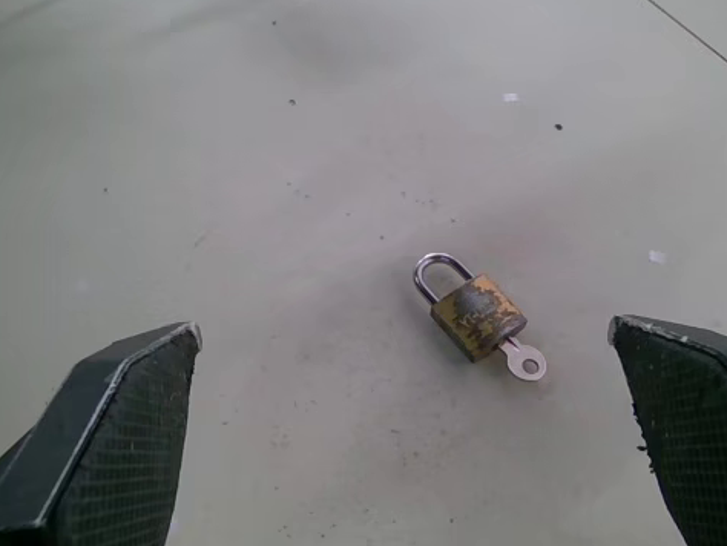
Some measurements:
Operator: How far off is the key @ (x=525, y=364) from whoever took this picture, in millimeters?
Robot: Close to 201 mm.
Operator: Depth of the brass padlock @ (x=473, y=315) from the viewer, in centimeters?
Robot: About 20 cm.
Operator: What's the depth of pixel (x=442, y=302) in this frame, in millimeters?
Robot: I'd estimate 207 mm.
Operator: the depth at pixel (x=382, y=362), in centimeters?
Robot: Somewhere near 21 cm.
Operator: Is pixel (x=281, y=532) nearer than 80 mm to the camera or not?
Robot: no
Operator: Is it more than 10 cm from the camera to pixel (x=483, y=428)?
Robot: yes
